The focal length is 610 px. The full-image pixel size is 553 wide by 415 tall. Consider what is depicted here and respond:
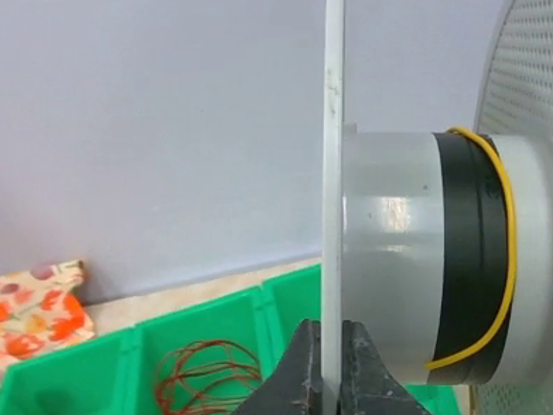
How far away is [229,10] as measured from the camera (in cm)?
61.1

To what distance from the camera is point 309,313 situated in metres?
0.563

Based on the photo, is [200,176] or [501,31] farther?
[200,176]

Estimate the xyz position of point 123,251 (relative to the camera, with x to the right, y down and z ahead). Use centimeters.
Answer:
(-18.3, 5.5, 76.3)

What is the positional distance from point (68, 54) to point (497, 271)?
0.582 m

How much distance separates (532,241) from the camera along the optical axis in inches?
6.02

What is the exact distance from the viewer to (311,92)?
0.645 meters

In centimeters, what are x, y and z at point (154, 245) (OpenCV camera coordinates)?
(-14.5, 4.7, 75.6)

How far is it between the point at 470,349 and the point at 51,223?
0.667 m

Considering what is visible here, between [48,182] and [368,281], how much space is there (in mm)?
630

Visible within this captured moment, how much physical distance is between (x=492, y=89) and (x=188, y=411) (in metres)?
0.421

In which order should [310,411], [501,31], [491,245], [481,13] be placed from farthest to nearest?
[481,13] → [501,31] → [491,245] → [310,411]

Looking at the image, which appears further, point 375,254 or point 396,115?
point 396,115

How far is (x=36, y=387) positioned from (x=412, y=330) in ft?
1.622

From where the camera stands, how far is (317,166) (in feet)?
2.251

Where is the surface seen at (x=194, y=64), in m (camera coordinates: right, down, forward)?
(-0.081, -0.143, 0.641)

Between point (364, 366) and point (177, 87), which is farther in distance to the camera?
point (177, 87)

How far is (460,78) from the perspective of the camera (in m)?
0.624

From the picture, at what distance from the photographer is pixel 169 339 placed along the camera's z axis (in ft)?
1.823

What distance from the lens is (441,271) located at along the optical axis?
15.7cm

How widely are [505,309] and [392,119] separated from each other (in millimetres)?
513

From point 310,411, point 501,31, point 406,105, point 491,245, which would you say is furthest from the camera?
point 406,105

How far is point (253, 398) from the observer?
9.4cm
